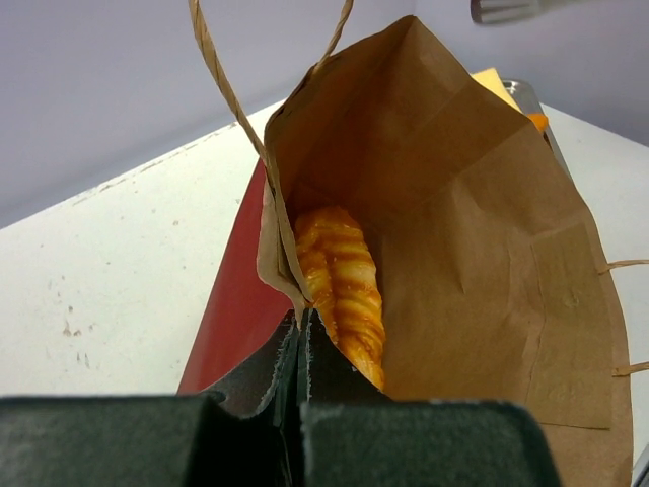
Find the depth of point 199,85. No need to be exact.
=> 65 centimeters
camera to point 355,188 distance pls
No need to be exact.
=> 38 centimeters
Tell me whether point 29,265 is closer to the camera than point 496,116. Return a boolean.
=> false
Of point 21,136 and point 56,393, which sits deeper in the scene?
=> point 21,136
